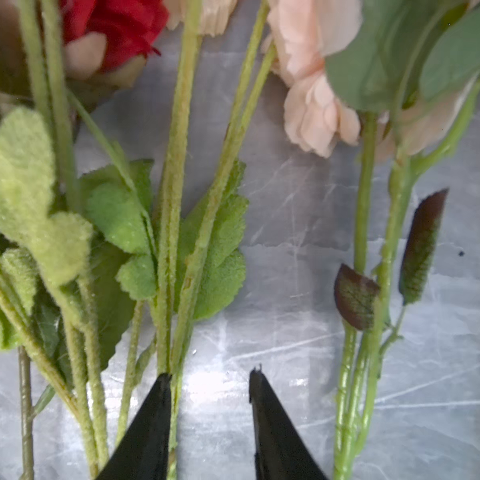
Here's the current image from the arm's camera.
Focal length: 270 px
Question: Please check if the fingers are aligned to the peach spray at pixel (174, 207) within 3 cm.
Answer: no

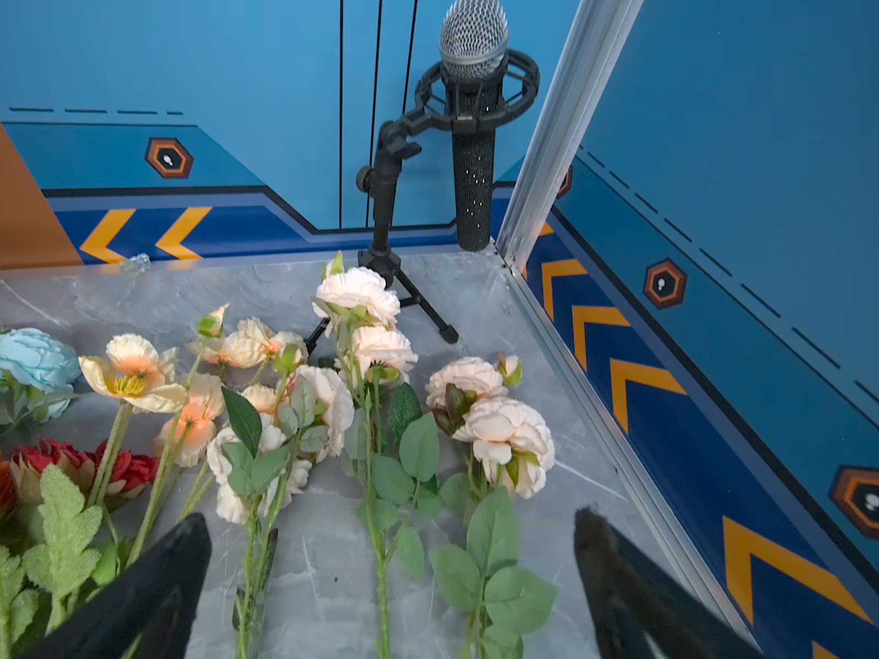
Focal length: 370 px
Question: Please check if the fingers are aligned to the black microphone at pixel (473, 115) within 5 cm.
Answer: no

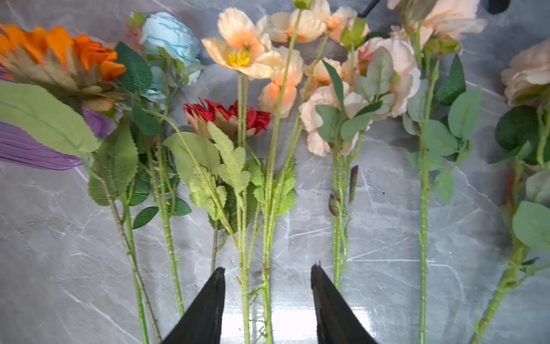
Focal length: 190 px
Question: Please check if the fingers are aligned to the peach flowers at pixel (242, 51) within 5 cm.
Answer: no

